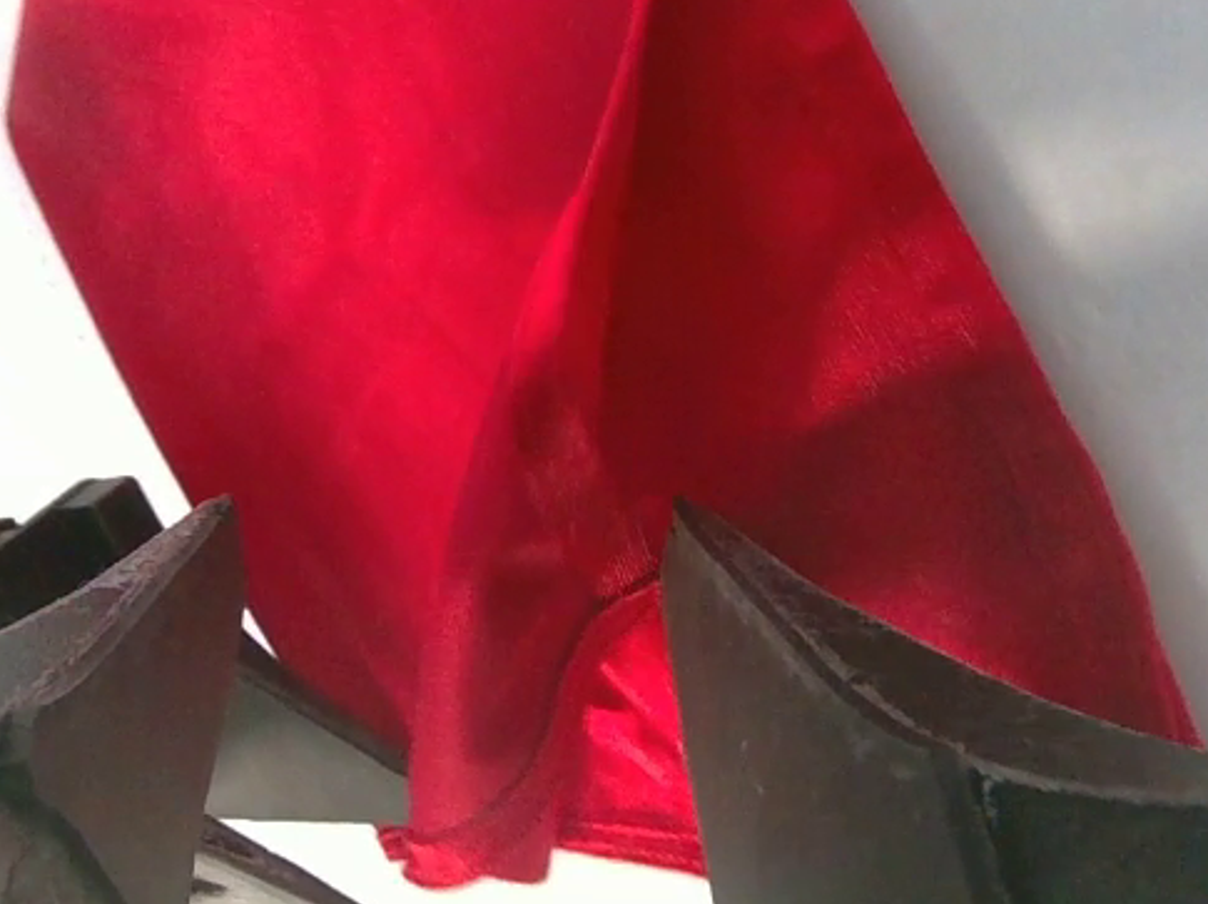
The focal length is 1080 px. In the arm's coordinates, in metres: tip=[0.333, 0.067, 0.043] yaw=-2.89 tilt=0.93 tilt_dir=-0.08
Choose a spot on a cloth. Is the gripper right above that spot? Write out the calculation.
Cloth: at (501, 215)
Spot straight below the gripper: (566, 457)
Error right in the image ≈ -0.023 m
Error up in the image ≈ 0.029 m
Image right, in the arm's axes = (cos(yaw), sin(yaw)) = (cos(-2.89), sin(-2.89)) = (-0.969, -0.249)
Image up, in the arm's axes = (-sin(yaw), cos(yaw)) = (0.249, -0.969)
Move = error right · image right + error up · image up = -0.023 · (-0.969, -0.249) + 0.029 · (0.249, -0.969) = (0.030, -0.022) m
New position = tip + move = (0.333, 0.067) + (0.030, -0.022) = (0.363, 0.045) m
Length of the move = √(0.030² + (-0.022)²) = 0.037 m
Lined up (within 0.02 m)? 0.037 ≥ 0.02, so no
